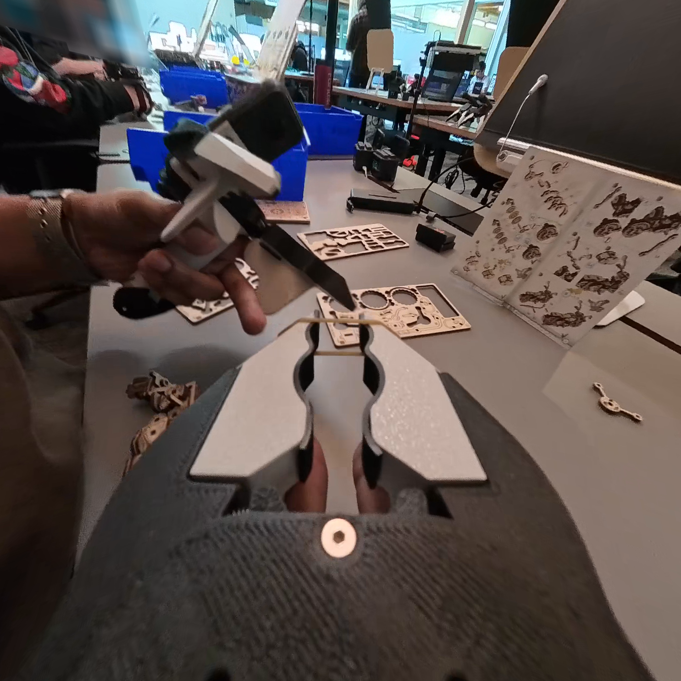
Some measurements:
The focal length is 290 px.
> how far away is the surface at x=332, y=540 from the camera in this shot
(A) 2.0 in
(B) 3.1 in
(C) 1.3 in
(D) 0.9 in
A
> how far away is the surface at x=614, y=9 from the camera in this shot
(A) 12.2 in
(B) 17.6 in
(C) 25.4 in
A
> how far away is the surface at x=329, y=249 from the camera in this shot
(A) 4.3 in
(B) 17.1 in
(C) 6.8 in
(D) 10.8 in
B
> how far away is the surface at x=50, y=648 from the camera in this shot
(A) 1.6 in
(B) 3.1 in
A
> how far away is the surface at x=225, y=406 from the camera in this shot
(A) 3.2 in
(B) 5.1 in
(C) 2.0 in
A
